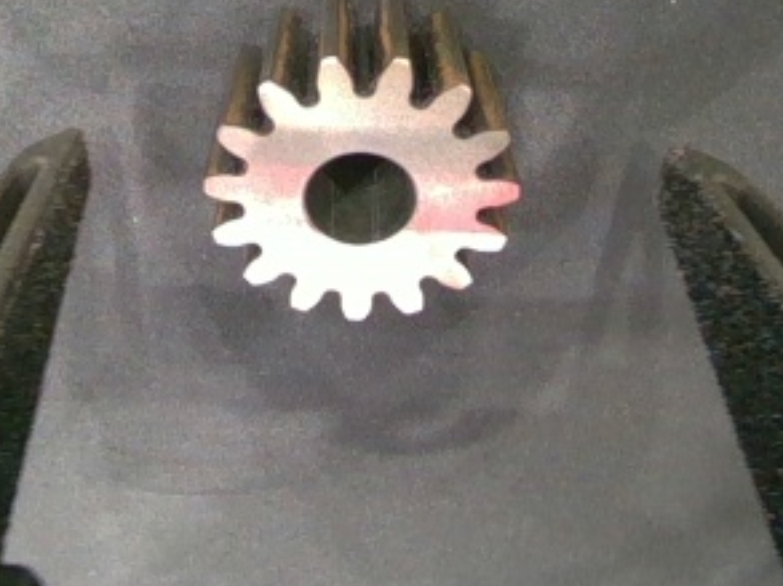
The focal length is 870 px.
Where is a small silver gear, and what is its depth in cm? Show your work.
Location: (364, 183)
Endpoints: (226, 117), (517, 198)
Size in the image = √((517 - 226)² + (198 - 117)²) = 302 px
Real size ≈ 3.9 cm
Distance from the camera = focal length · real size / size in the image = 870 · 3.9 / 302 = 11.2 cm
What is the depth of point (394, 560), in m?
0.20
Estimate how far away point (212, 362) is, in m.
0.17
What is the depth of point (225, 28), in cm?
12.9
